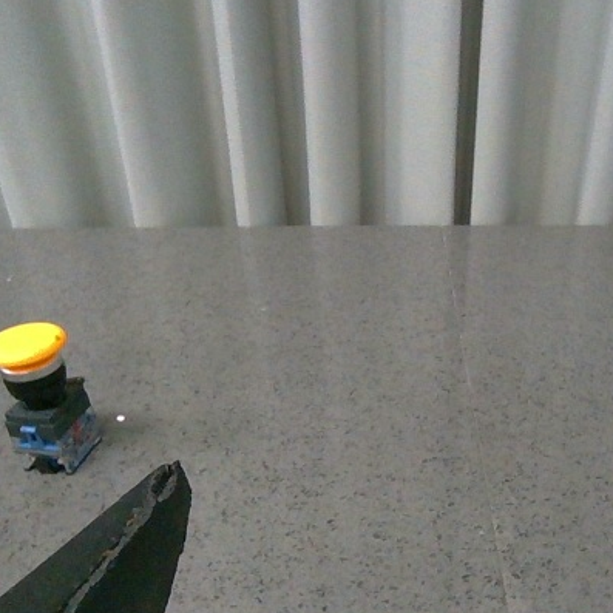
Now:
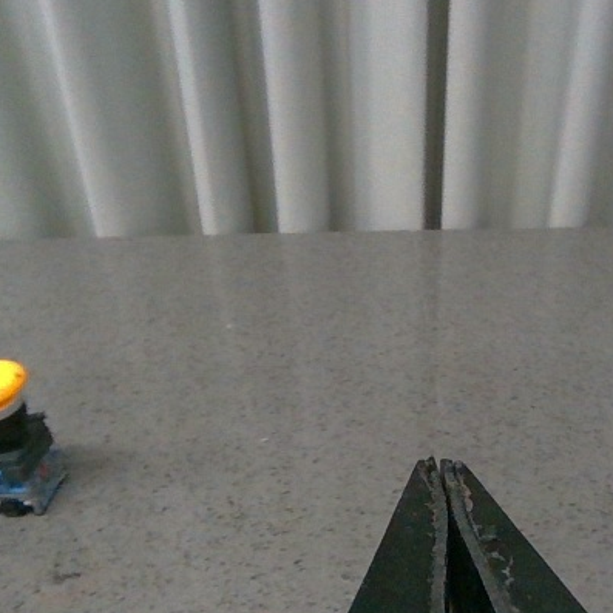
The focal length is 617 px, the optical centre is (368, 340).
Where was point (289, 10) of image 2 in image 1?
[327, 9]
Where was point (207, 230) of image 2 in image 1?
[242, 222]
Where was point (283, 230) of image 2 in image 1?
[315, 223]
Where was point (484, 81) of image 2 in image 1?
[515, 79]
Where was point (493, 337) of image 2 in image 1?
[521, 324]
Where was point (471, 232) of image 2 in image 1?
[500, 227]
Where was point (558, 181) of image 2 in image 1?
[587, 179]
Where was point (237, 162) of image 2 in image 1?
[272, 157]
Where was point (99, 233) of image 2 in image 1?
[138, 224]
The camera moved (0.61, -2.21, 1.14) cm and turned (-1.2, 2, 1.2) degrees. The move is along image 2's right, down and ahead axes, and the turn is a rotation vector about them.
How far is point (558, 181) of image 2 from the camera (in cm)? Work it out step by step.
Match in image 1: (587, 179)
Lens distortion: small
With the camera's turn undone = (587, 179) rotated by (1.2, -2, -1.2) degrees = (561, 163)
Parallax in y = 163 - 181 = -18 px
Pixels from centre = 163 - 340 = -177 px
Depth = (focal length * move down - pixels from centre * move ahead) / parallax = (617 * (-2.21) - (-177) * 1.14) / (-18) = (-1363.57 - (-201.78)) / (-18) = -1161.79 / (-18) = 64.5 cm
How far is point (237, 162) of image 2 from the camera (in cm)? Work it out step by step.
Match in image 1: (272, 157)
Lens distortion: small
With the camera's turn undone = (272, 157) rotated by (1.2, -2, -1.2) degrees = (245, 144)
Parallax in y = 144 - 162 = -18 px
Pixels from centre = 144 - 340 = -196 px
Depth = (focal length * move down - pixels from centre * move ahead) / parallax = (617 * (-2.21) - (-196) * 1.14) / (-18) = (-1363.57 - (-223.44)) / (-18) = -1140.13 / (-18) = 63.3 cm
